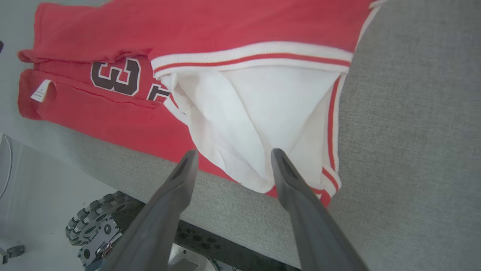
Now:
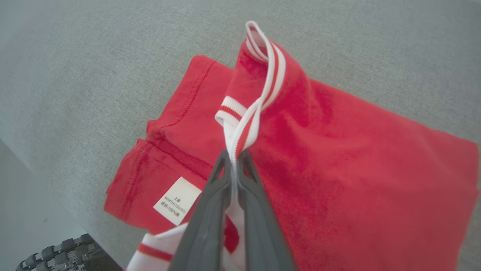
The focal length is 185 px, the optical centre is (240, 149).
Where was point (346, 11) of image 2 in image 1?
out of view
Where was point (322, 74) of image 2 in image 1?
out of view
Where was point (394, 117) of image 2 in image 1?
out of view
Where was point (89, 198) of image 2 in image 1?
[62, 140]
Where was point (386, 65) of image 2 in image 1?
out of view
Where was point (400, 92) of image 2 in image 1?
out of view
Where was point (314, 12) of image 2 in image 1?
out of view
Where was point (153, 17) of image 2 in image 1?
out of view
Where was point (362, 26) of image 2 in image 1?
out of view
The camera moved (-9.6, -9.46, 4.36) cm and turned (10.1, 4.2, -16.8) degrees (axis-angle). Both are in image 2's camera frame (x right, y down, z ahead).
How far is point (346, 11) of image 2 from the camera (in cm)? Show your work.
In image 1: out of view, so can't triangulate
Depth ≈ 19.9 cm
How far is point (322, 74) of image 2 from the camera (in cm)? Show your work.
In image 1: out of view, so can't triangulate
Depth ≈ 17.5 cm
